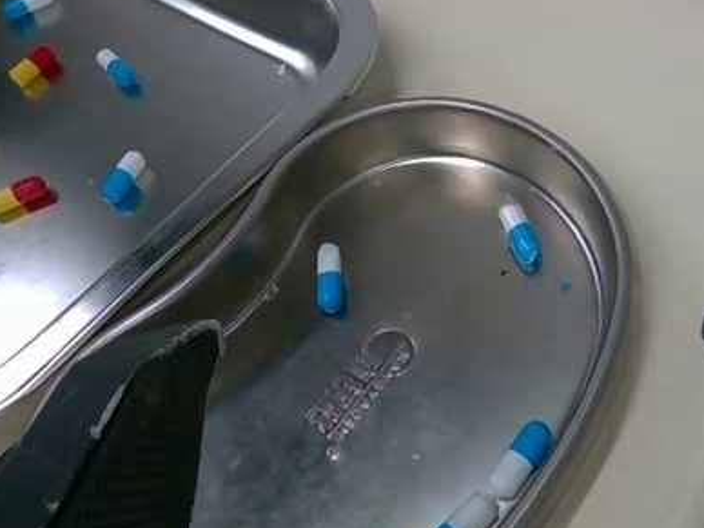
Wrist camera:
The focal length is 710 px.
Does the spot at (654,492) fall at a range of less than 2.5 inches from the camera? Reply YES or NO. NO.
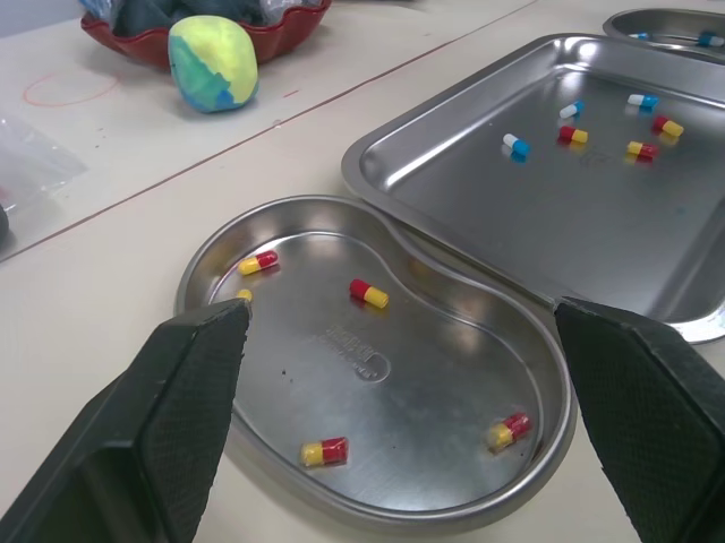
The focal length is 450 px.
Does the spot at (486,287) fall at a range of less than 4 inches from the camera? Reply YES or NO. NO.
